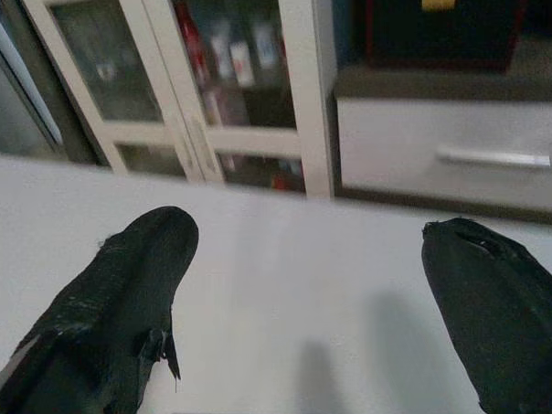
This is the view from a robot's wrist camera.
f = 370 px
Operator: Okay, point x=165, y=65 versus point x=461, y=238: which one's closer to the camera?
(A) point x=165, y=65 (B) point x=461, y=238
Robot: B
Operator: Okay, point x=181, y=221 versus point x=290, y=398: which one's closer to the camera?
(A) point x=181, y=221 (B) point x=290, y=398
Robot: A
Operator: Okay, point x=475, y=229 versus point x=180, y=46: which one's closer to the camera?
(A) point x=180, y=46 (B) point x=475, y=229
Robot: B
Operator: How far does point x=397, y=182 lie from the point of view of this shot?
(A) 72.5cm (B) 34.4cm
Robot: A
